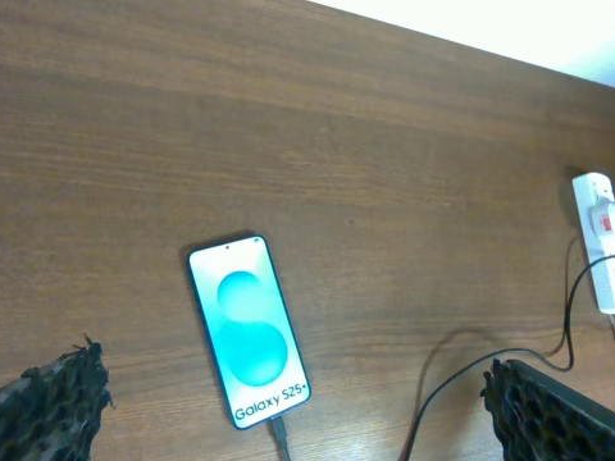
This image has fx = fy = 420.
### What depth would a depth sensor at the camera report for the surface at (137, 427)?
32.1 centimetres

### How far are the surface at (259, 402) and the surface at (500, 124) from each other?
50.0 centimetres

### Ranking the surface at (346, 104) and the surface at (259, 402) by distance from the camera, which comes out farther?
the surface at (346, 104)

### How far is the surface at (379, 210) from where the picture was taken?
47.0 centimetres

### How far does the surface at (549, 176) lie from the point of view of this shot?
61.9 centimetres

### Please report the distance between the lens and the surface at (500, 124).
59.9 centimetres

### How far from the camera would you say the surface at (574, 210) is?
62.8 centimetres

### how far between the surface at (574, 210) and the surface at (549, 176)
6.8 centimetres

